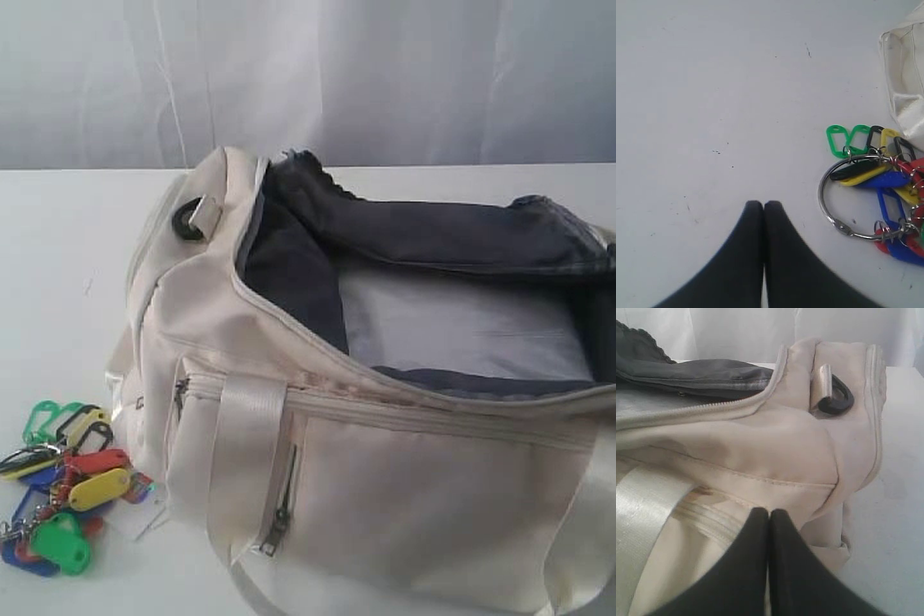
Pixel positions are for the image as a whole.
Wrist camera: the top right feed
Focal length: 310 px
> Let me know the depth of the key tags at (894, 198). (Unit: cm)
27.8
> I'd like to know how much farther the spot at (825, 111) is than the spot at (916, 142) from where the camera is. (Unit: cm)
5.1
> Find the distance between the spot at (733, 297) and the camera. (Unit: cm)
6.3
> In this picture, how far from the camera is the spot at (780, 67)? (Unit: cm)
43.6
